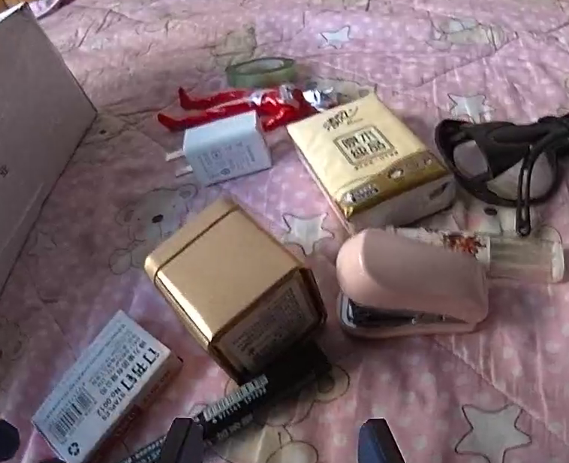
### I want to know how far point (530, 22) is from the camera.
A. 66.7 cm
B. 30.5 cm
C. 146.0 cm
B.

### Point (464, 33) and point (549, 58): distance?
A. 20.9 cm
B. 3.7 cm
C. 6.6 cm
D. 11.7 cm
C.

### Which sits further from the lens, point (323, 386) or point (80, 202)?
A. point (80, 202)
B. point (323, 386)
A.

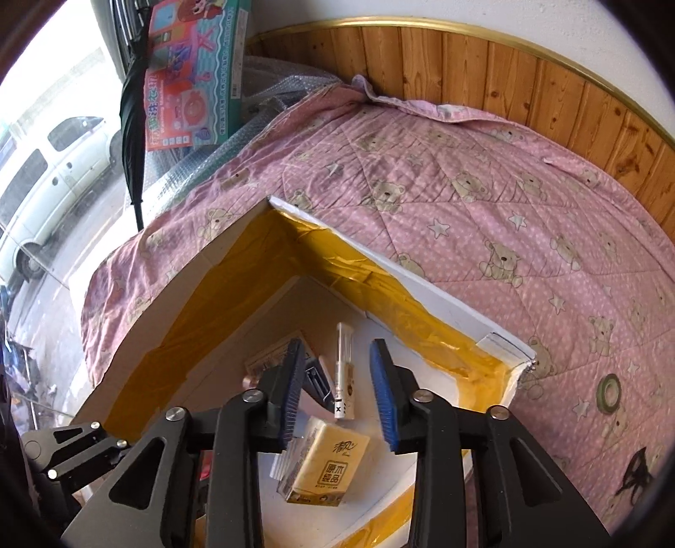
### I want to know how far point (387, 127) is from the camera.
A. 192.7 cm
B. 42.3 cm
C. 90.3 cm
B.

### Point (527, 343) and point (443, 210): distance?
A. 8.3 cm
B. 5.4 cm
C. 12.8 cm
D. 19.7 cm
D.

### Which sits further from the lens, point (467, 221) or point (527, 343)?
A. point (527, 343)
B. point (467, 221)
B.

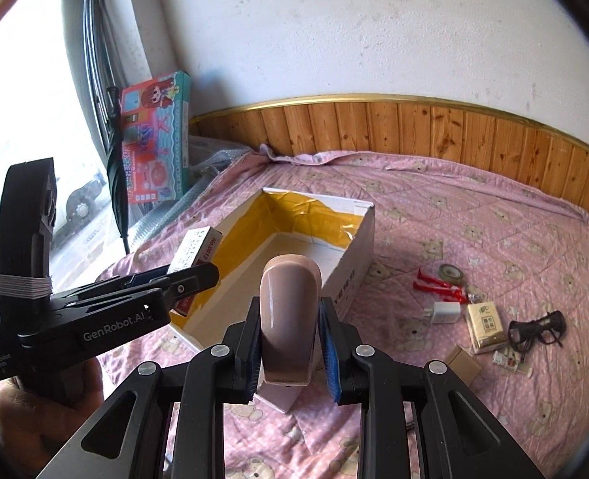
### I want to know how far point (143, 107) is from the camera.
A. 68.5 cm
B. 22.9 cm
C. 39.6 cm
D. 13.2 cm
A.

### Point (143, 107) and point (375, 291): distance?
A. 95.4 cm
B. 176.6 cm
A.

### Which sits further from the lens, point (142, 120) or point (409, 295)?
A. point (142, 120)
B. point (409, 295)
A.

